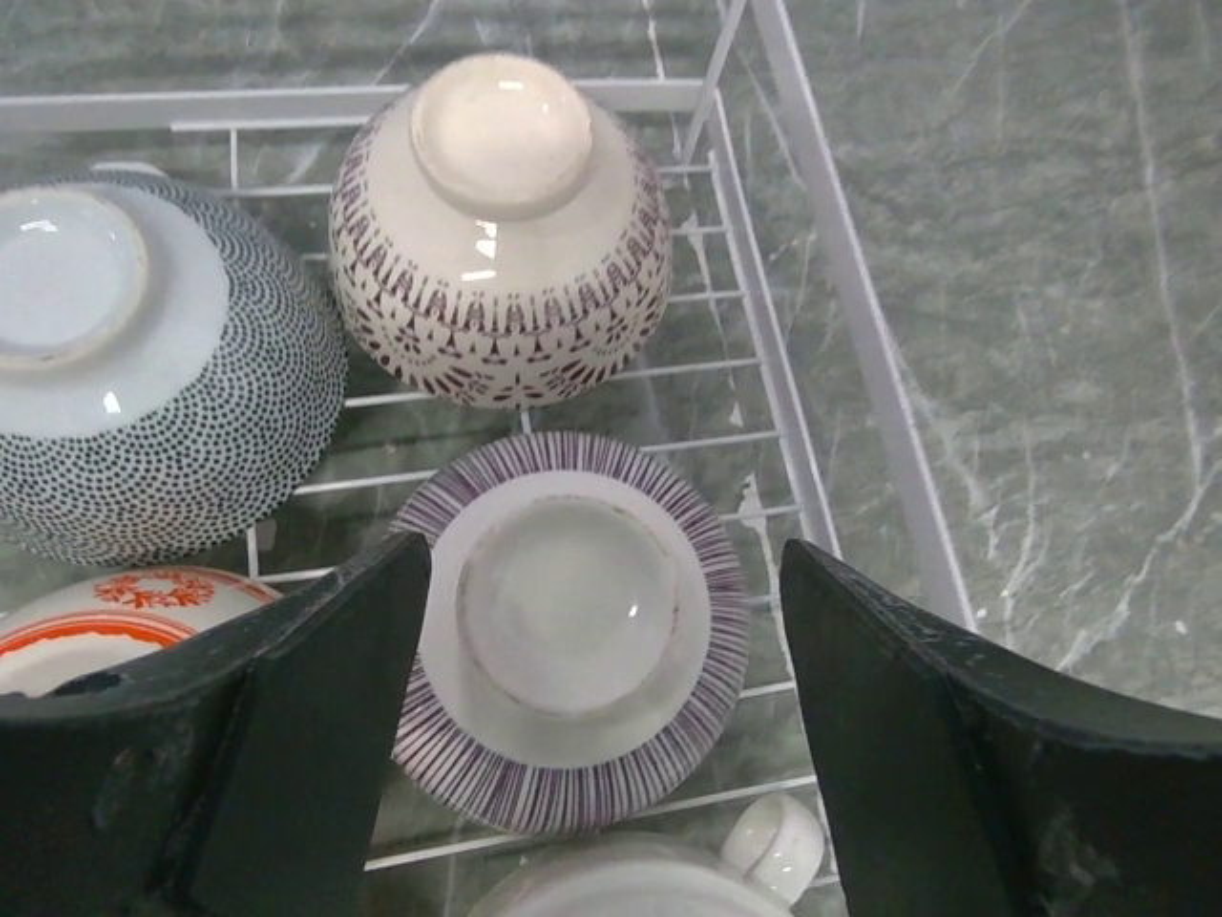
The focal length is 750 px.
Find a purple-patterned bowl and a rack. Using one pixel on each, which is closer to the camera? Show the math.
Purple-patterned bowl: pixel (579, 669), depth ≈ 16.0 cm
Rack: pixel (388, 444), depth ≈ 27.4 cm
Compare the depths: 16.0 < 27.4
Closer to the camera: purple-patterned bowl
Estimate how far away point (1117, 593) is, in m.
0.294
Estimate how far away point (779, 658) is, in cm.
27.0
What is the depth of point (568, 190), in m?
0.198
